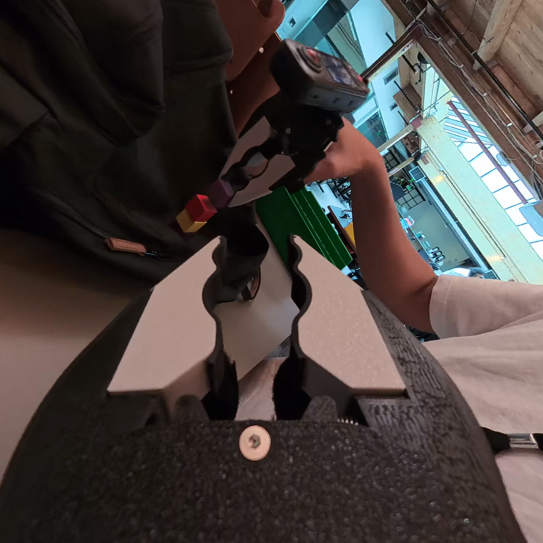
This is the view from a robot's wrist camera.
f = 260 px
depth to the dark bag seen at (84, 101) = 19.0 centimeters
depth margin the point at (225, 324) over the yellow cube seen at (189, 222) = 5.8 centimeters
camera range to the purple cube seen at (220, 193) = 31.6 centimeters
